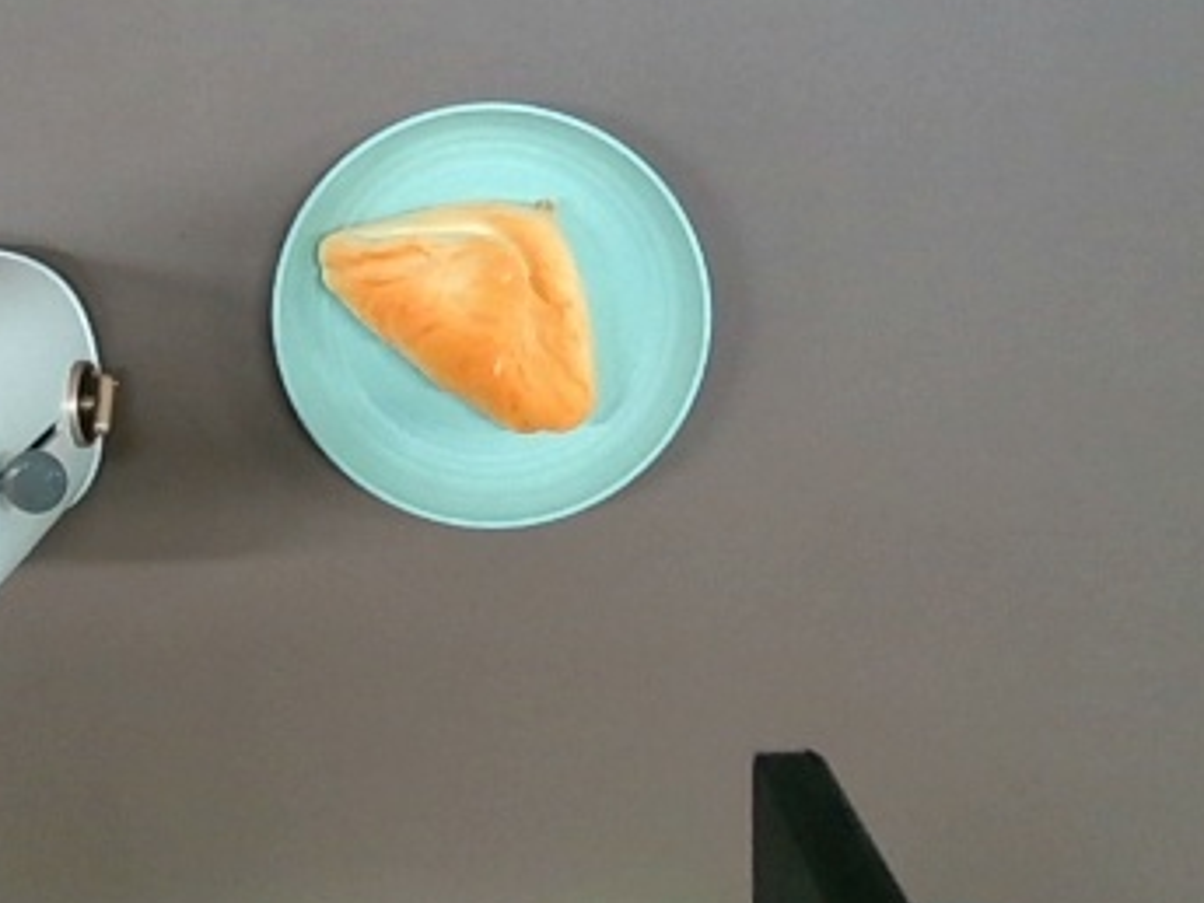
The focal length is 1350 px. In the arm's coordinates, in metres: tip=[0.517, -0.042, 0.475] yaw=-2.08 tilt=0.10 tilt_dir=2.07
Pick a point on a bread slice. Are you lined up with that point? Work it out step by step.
Bread slice: at (474, 288)
Spot straight below the gripper: (491, 179)
Gap right in the picture: about -0.007 m
Gap up in the picture: about -0.041 m
Picture right, in the arm's axes = (cos(yaw), sin(yaw)) = (cos(-2.08), sin(-2.08)) = (-0.487, -0.873)
Picture up, in the arm's axes = (-sin(yaw), cos(yaw)) = (0.873, -0.487)
Move = gap right * picture right + gap up * picture up = -0.007 * (-0.487, -0.873) + (-0.041) * (0.873, -0.487) = (-0.032, 0.026) m
Target = tip + move = (0.517, -0.042) + (-0.032, 0.026) = (0.485, -0.016) m
Distance to move = sqrt((-0.032)^2 + 0.026^2) = 0.041 m
Lined up (within 0.02 m)? 0.041 >= 0.02, so no
